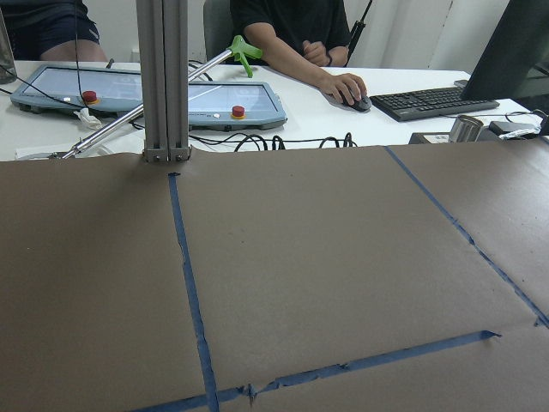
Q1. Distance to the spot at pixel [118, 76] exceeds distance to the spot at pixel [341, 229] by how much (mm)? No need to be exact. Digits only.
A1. 471

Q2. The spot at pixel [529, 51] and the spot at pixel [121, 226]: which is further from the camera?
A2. spot at pixel [529, 51]

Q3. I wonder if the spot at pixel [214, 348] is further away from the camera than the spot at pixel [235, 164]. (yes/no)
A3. no

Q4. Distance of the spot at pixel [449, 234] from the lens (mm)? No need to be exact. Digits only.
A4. 572

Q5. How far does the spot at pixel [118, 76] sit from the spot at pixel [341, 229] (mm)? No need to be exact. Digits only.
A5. 773

